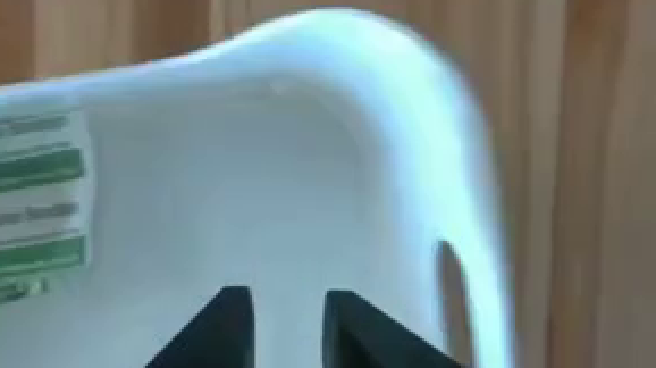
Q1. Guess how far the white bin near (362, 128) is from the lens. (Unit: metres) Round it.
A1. ~0.19 metres

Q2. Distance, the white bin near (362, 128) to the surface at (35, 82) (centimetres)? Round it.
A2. ~8 centimetres

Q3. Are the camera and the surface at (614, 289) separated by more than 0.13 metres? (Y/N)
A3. Y

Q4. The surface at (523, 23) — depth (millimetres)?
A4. ~190 millimetres

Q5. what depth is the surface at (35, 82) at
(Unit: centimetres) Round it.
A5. ~18 centimetres

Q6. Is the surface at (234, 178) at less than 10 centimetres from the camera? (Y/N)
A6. N

